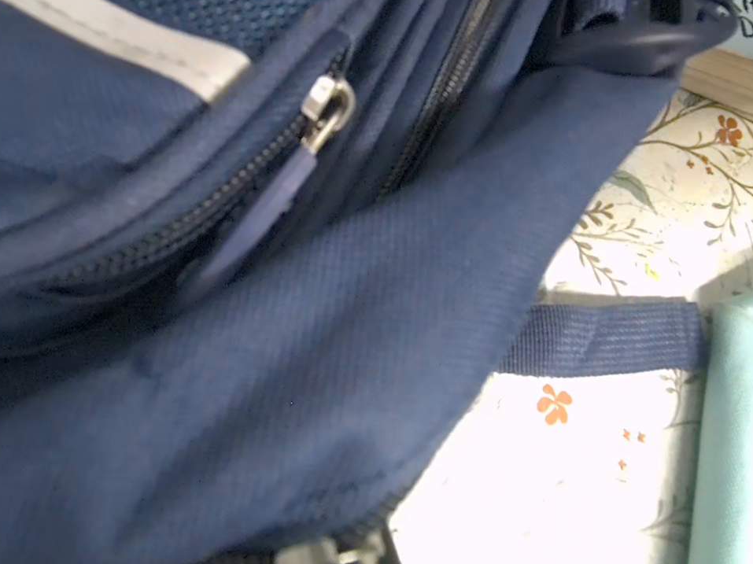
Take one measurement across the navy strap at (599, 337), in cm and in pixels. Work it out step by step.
Actual size ≈ 2.3 cm
Edges: (598, 306), (602, 374)
Apparent size = sqrt((602 - 598)^2 + (374 - 306)^2) = 68 px
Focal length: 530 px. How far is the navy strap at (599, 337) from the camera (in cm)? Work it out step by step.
Depth = focal length * actual size / apparent size = 530 * 2.3 / 68 = 17.9 cm
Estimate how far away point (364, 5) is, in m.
0.100
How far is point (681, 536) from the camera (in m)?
0.186
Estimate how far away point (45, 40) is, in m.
0.079
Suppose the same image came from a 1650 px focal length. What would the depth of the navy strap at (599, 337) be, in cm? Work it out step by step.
Depth = focal length * actual size / apparent size = 1650 * 2.3 / 68 = 55.8 cm
